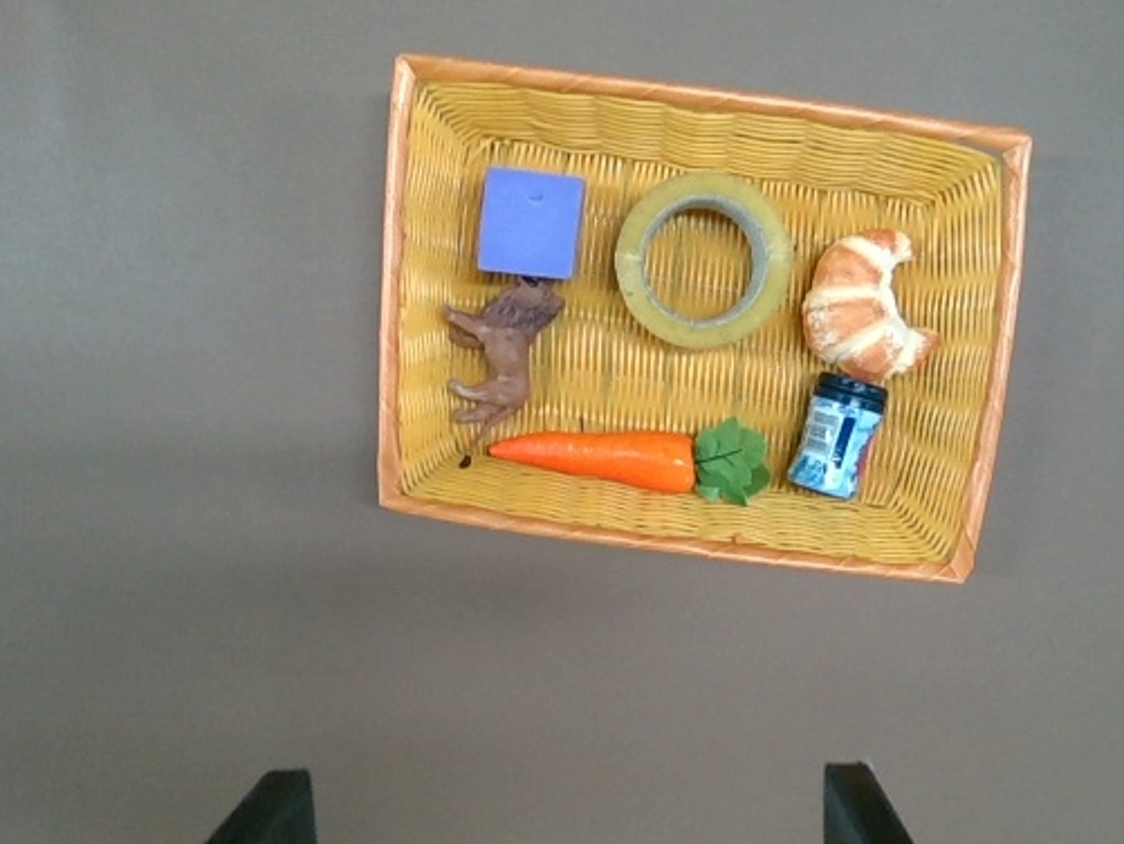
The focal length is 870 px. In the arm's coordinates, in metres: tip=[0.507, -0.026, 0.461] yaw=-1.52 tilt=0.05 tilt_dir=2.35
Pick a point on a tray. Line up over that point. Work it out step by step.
Tray: pixel (692, 97)
Spot straight below the gripper: (632, 456)
Offset right in the picture ≈ 0.039 m
Offset up in the picture ≈ 0.218 m
Picture right, in the arm's axes = (cos(yaw), sin(yaw)) = (cos(-1.52), sin(-1.52)) = (0.051, -0.999)
Picture up, in the arm's axes = (-sin(yaw), cos(yaw)) = (0.999, 0.051)
Move = offset right × picture right + offset up × picture up = 0.039 × (0.051, -0.999) + 0.218 × (0.999, 0.051) = (0.220, -0.028) m
Goal = tip + move = (0.507, -0.026) + (0.220, -0.028) = (0.727, -0.054) m
Length of the move = √(0.220² + (-0.028)²) = 0.222 m
Lined up to begin with (within 0.02 m)? 0.222 ≥ 0.02, so no
